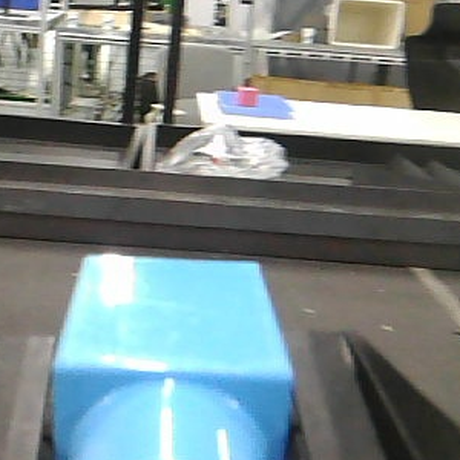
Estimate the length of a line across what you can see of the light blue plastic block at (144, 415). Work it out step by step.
Real size: about 2.9 cm
Edge pixels: (52, 415), (291, 417)
Apparent size = sqrt((291 - 52)^2 + (417 - 415)^2) = 239 px
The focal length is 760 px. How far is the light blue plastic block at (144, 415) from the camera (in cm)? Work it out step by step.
Depth = focal length * real size / apparent size = 760 * 2.9 / 239 = 9.2 cm
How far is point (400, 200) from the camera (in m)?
1.253
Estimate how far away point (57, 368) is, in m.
0.093
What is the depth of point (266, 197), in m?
1.273
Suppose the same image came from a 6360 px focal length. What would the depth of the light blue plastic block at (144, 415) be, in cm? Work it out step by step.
Depth = focal length * real size / apparent size = 6360 * 2.9 / 239 = 77.2 cm
